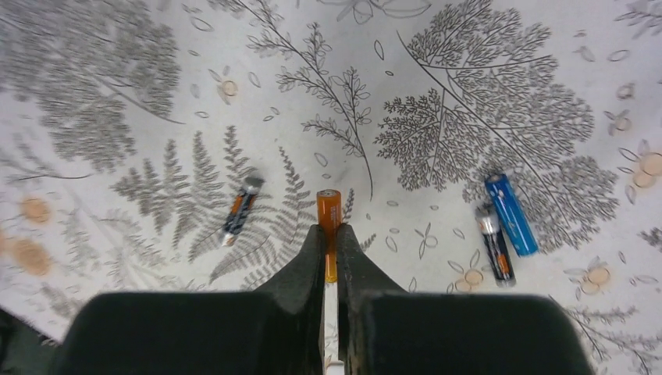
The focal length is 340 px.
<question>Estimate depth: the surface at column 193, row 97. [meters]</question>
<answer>0.176m.</answer>
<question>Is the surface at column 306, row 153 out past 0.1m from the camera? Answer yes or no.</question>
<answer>Yes.</answer>
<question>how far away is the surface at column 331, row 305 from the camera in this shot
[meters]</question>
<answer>0.096m.</answer>
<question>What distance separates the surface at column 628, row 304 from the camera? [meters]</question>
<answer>0.174m.</answer>
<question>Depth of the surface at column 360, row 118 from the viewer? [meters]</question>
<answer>0.166m.</answer>
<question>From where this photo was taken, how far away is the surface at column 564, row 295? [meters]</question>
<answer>0.178m.</answer>
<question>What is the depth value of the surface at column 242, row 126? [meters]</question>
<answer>0.177m.</answer>
